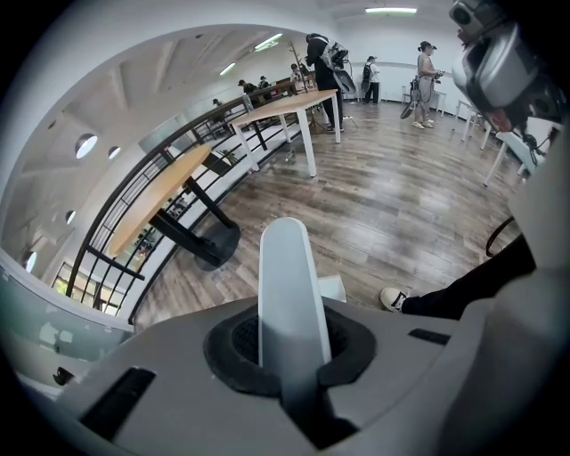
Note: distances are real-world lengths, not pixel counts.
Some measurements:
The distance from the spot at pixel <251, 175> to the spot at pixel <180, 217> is one hundred eighteen centimetres.
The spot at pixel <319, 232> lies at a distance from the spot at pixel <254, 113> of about one hundred forty-three centimetres.
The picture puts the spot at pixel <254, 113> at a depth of one hundred nineteen centimetres.
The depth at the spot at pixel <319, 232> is one hundred one centimetres.
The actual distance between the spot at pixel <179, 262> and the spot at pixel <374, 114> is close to four hundred seventy centimetres.
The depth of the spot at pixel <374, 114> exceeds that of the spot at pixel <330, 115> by fifty-two centimetres.
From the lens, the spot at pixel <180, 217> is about one hundred sixty-one centimetres away.
